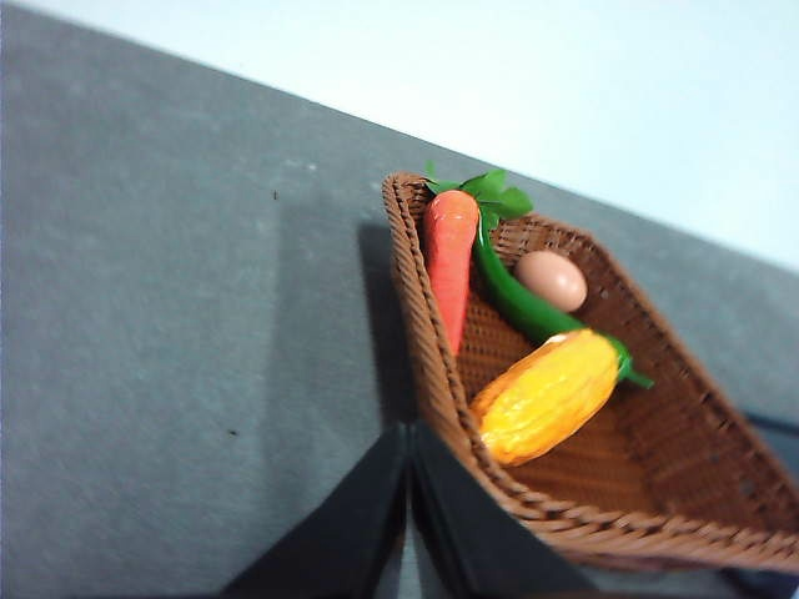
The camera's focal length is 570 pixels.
Break down the path from the hand to the basket at (698, 493) into its three gripper-frame parts. Reply in plain English.

Getting the fingertips onto the basket at (698, 493) requires moving 0.155 m right, 0.135 m down and 0.147 m forward.

How far is the carrot at (450, 260) from my fingertips? Reply in plain English.

Right now, the carrot at (450, 260) is 0.253 m from the gripper tips.

